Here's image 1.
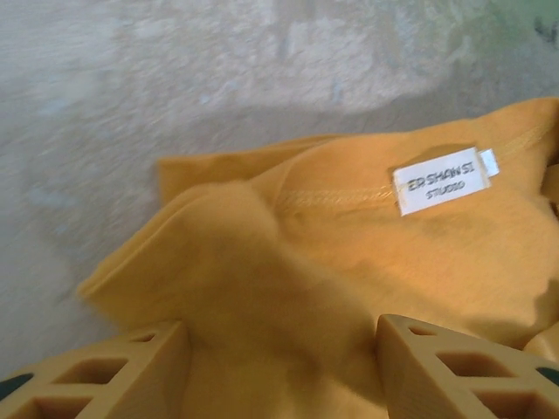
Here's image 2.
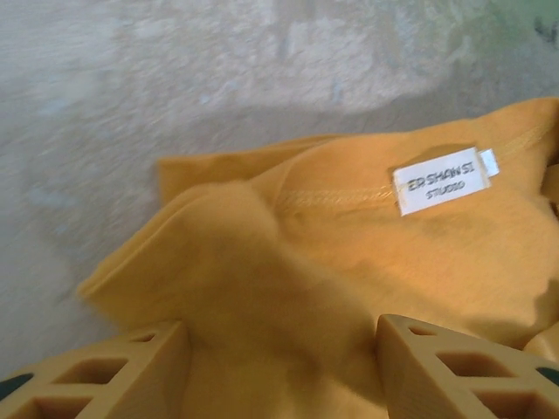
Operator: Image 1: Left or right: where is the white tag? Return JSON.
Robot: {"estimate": "right"}
